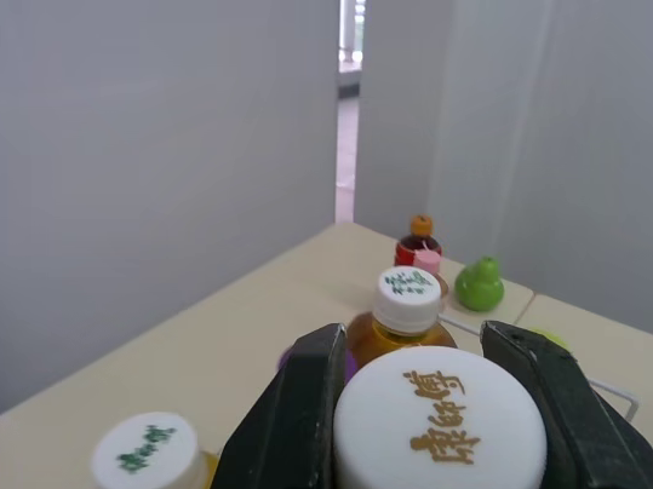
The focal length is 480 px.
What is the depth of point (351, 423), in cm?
6.8
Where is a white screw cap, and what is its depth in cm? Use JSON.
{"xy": [440, 438], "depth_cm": 6.6}
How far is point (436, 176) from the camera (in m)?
0.934
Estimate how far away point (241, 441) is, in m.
0.062
